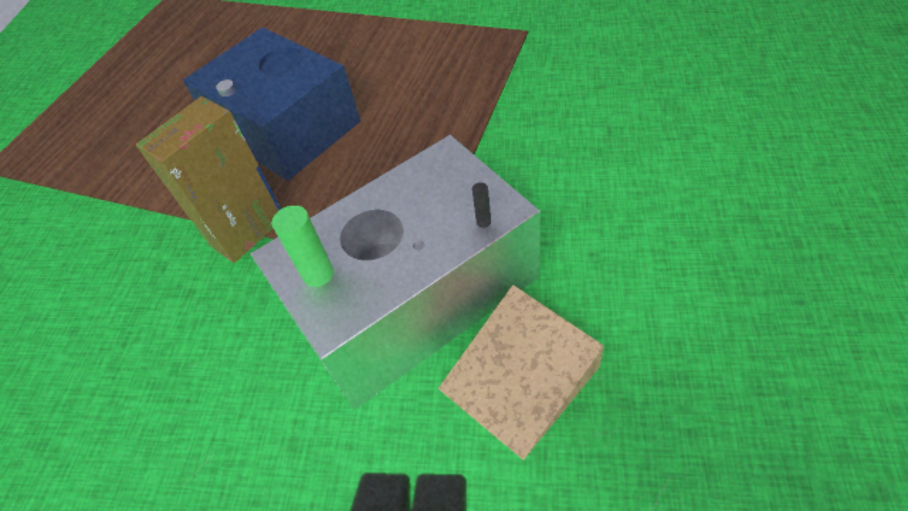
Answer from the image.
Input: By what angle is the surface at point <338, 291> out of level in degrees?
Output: 0
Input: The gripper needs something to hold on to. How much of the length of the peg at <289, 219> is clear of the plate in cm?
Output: 4.8
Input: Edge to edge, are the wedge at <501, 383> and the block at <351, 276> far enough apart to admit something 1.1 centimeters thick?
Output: Nope.
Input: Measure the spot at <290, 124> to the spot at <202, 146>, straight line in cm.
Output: 9.7
